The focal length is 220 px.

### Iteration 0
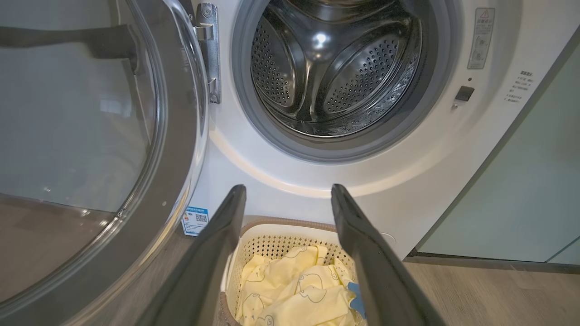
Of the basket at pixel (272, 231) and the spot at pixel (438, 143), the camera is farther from the basket at pixel (272, 231).

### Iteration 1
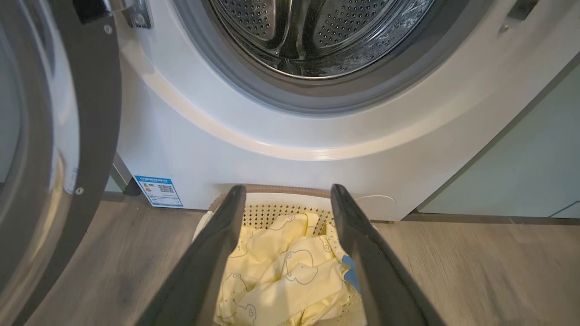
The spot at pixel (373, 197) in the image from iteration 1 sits forty-six centimetres from the camera.
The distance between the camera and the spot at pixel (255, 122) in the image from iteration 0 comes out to thirty-nine centimetres.
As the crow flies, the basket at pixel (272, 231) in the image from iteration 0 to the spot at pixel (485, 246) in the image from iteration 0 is fifty-four centimetres.
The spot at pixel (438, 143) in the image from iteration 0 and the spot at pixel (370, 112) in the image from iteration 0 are fourteen centimetres apart.
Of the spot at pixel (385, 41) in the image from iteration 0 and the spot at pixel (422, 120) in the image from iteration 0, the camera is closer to the spot at pixel (385, 41) in the image from iteration 0.
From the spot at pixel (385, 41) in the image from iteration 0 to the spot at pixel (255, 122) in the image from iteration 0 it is twenty-four centimetres.
